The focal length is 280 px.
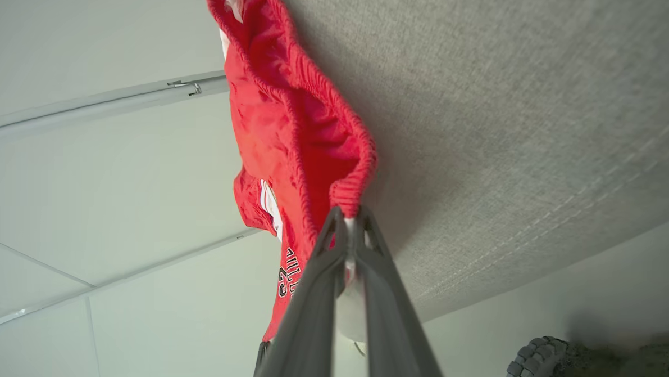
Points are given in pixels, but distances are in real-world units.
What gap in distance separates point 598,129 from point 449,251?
0.106 metres

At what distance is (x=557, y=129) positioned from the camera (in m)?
0.086

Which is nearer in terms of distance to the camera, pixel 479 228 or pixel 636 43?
pixel 636 43

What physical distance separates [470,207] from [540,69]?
7.0 centimetres

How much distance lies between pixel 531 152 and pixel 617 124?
0.081 ft

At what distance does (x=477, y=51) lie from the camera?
0.087 meters

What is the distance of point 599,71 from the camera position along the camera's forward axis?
0.229 feet

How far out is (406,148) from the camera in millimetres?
135

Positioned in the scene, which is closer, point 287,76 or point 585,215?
point 585,215

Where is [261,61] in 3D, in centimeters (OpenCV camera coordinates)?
(-4.0, -6.9, 15.2)

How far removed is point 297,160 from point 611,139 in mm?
110

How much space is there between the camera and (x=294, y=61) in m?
0.137

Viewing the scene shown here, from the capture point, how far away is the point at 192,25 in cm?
64.6

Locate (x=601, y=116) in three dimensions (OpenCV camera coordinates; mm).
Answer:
(77, -21, 76)

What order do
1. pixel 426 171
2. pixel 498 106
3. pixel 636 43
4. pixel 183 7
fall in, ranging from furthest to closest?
pixel 183 7 → pixel 426 171 → pixel 498 106 → pixel 636 43

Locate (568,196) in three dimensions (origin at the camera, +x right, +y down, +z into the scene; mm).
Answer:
(88, 3, 101)

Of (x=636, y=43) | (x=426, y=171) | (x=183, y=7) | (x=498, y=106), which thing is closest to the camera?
(x=636, y=43)

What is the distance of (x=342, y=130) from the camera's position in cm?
12.9

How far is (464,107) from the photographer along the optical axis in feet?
0.334

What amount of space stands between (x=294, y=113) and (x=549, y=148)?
10.3 centimetres

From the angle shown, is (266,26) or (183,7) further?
(183,7)

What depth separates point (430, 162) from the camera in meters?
0.130

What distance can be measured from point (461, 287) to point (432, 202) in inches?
3.56
